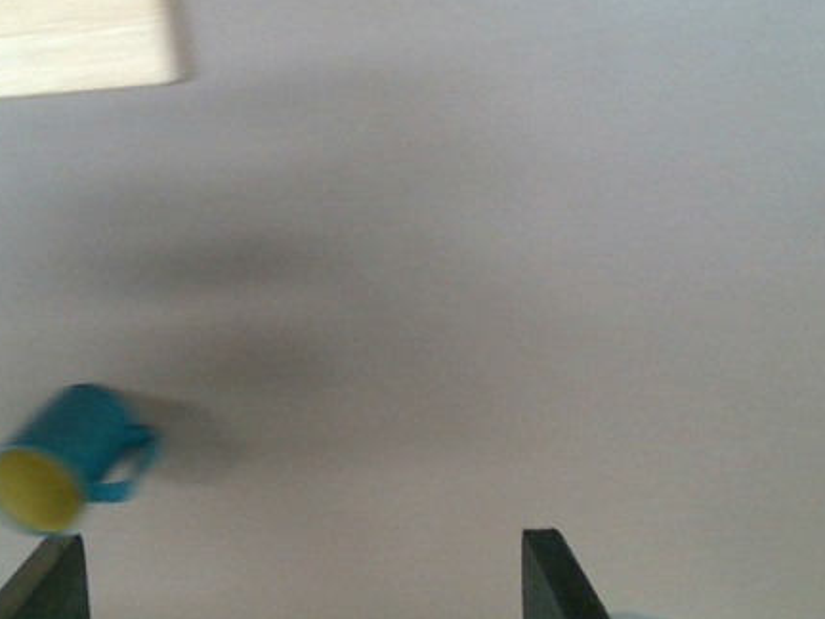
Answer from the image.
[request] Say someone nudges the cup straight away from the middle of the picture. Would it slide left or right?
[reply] left
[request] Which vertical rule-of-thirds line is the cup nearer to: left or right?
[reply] left
